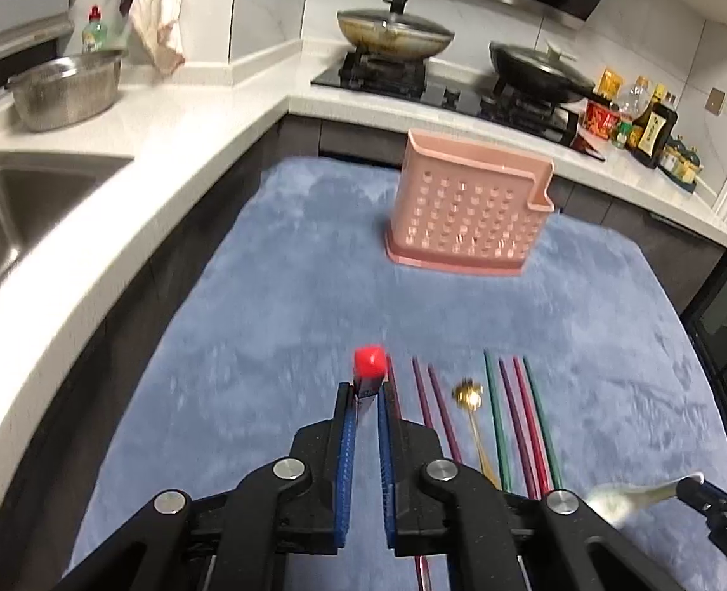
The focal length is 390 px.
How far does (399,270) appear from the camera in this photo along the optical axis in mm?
459

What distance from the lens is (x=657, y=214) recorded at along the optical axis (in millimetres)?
784

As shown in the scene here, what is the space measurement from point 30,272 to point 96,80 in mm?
464

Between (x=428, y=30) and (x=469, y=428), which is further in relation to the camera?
(x=428, y=30)

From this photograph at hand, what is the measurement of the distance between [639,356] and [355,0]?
1.281m

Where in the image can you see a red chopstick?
(367, 362)

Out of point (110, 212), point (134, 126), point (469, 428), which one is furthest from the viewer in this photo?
point (134, 126)

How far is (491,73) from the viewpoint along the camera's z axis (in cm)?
113.4

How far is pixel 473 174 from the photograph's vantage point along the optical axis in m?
0.381

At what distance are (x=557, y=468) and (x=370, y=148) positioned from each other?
0.718 m

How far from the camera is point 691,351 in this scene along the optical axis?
441 millimetres

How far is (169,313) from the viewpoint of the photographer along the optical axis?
1.560ft

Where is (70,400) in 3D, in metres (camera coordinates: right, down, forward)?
(-0.258, 0.093, 0.263)

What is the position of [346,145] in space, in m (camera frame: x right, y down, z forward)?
(-0.039, -0.329, 0.811)

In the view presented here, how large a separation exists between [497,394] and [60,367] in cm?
39.1

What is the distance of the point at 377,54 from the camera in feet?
2.914

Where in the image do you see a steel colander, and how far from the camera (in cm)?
(66, 89), 46.6 cm

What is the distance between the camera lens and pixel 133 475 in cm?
24.2

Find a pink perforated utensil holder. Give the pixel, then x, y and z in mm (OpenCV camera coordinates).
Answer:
[469, 208], at (118, -97, 416)

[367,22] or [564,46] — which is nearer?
[367,22]

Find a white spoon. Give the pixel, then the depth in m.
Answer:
[611,504], 0.272 m
